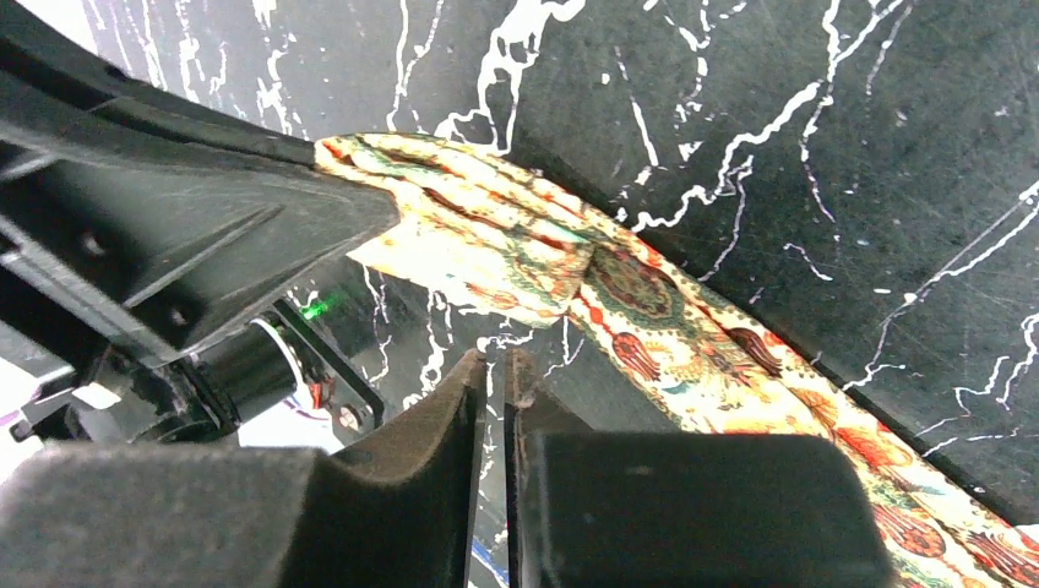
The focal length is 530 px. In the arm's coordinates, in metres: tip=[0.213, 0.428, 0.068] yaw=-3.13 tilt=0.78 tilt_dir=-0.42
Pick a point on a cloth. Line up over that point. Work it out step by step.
Cloth: pixel (499, 241)
Spot straight below the gripper: (568, 308)
Error right in the image ≈ -0.019 m
Error up in the image ≈ 0.022 m
Image right, in the arm's axes = (cos(yaw), sin(yaw)) = (cos(-3.13), sin(-3.13)) = (-1.000, -0.012)
Image up, in the arm's axes = (-sin(yaw), cos(yaw)) = (0.012, -1.000)
Move = error right × image right + error up × image up = -0.019 × (-1.000, -0.012) + 0.022 × (0.012, -1.000) = (0.019, -0.022) m
New position = tip + move = (0.213, 0.428) + (0.019, -0.022) = (0.232, 0.406) m
Length of the move = √(0.019² + (-0.022)²) = 0.029 m
Lined up before moving (within 0.02 m)? 0.029 ≥ 0.02, so no
